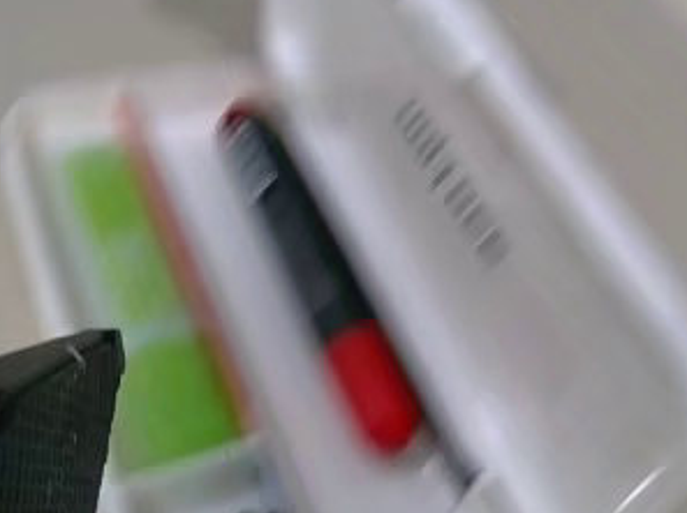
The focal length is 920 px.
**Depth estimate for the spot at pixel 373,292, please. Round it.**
26 cm

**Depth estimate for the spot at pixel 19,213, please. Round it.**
28 cm

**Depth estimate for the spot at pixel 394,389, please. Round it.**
24 cm

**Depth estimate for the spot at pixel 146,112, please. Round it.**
31 cm

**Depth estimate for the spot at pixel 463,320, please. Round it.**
24 cm

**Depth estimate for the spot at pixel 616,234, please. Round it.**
17 cm

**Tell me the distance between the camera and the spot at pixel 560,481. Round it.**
21 cm

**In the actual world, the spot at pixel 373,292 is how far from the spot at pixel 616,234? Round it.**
10 cm

